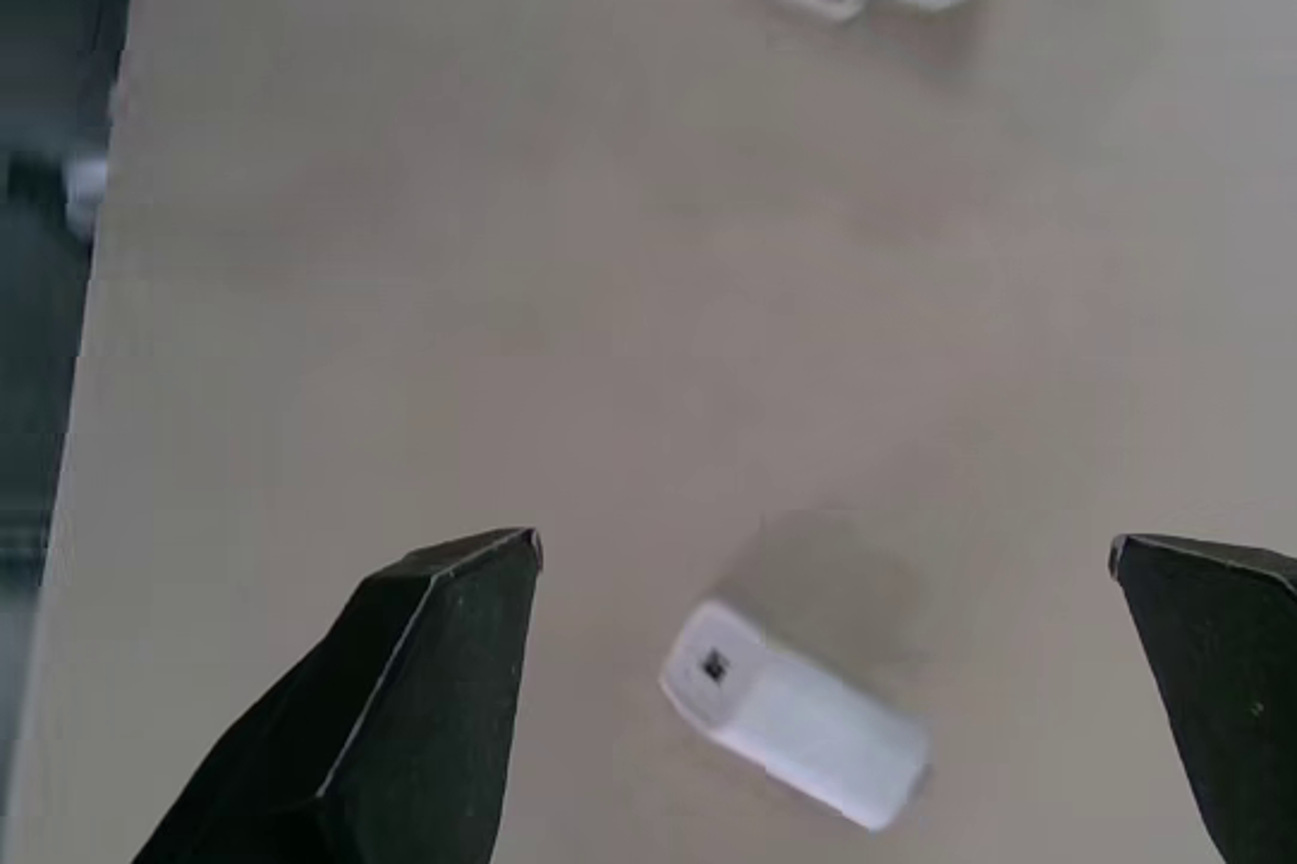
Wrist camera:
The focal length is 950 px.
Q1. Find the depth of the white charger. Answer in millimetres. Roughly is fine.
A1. ~189 mm

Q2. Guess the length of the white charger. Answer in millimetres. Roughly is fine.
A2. ~61 mm

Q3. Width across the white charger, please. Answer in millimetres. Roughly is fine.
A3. ~24 mm

